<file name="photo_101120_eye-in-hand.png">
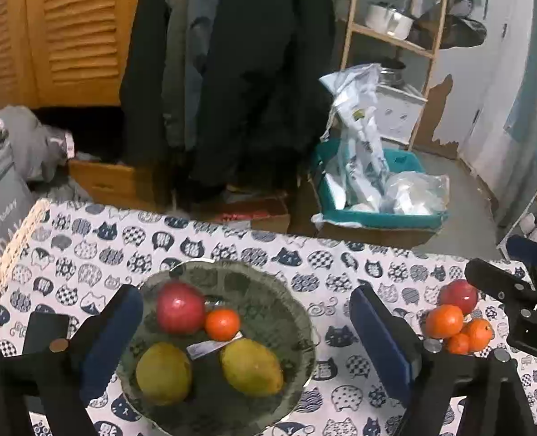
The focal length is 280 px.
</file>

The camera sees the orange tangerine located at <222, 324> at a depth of 0.32 meters.
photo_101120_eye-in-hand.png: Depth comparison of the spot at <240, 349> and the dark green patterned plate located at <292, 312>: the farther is the dark green patterned plate located at <292, 312>.
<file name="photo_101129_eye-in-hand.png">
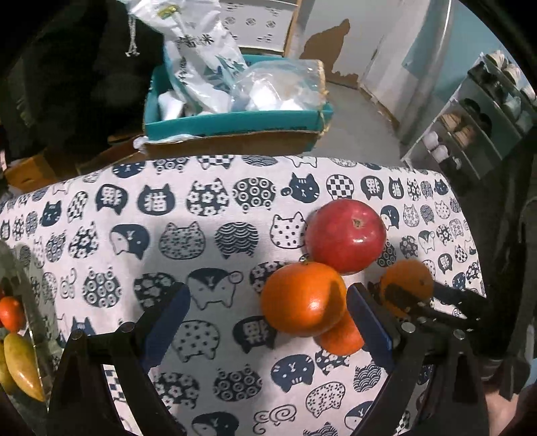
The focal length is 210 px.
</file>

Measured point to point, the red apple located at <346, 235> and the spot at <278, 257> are 0.07 meters apart.
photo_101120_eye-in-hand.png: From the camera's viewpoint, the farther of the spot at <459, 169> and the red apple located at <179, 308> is the spot at <459, 169>.
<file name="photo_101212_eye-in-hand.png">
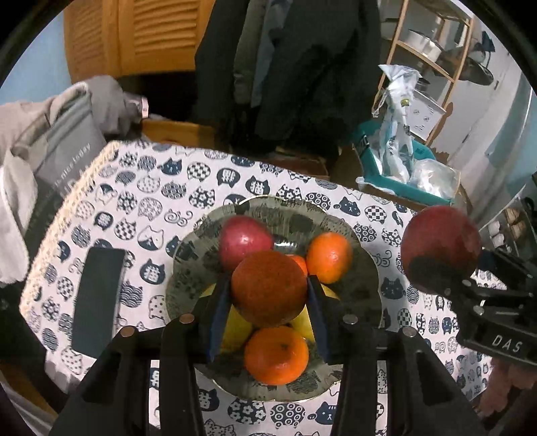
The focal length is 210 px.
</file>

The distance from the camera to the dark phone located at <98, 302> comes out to 0.19 meters.
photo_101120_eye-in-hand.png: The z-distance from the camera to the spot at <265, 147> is 0.67 meters.
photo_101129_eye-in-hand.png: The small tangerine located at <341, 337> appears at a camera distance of 0.14 meters.
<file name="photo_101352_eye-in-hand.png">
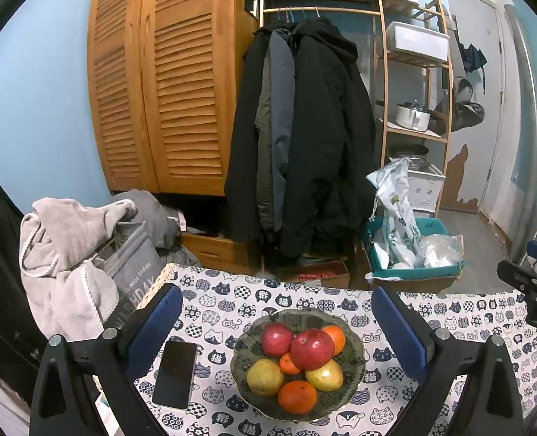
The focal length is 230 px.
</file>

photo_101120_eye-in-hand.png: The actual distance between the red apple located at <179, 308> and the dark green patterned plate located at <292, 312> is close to 0.14 meters.
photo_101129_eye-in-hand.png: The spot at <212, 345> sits 0.15 meters from the camera.
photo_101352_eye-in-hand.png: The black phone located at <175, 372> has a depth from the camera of 0.35 meters.
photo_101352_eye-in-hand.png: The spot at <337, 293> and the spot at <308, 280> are 0.38 meters apart.
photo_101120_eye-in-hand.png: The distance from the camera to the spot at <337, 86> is 0.49 meters.
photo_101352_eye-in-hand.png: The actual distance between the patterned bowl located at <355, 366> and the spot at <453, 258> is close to 0.53 meters.
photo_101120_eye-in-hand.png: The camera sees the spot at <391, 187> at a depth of 0.64 meters.
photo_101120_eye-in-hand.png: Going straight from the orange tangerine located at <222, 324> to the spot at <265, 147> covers 0.46 meters.
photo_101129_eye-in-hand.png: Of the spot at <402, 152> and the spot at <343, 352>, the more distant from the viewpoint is the spot at <402, 152>.
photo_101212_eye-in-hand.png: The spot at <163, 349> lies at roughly 0.05 meters from the camera.
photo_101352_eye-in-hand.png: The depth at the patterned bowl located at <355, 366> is 0.33 meters.
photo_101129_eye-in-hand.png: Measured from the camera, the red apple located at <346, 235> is 0.15 meters away.
